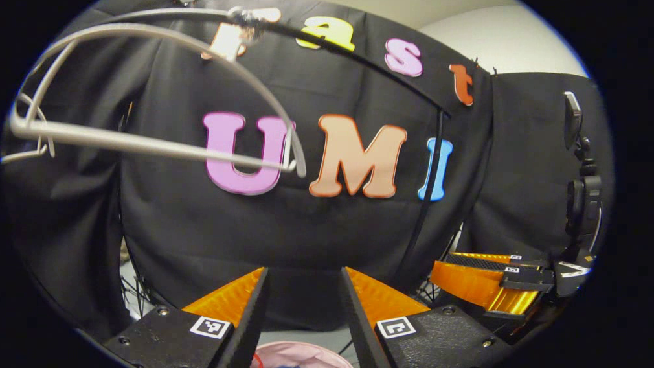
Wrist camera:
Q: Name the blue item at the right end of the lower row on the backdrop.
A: a letter I
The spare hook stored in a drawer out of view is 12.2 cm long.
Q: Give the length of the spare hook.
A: 12.2 cm
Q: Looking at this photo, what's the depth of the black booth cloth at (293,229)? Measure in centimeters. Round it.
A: about 67 centimeters
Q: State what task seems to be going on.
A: handling a hanger on a rail
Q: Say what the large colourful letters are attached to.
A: the black cloth backdrop
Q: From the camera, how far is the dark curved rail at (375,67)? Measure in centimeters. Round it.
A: about 24 centimeters
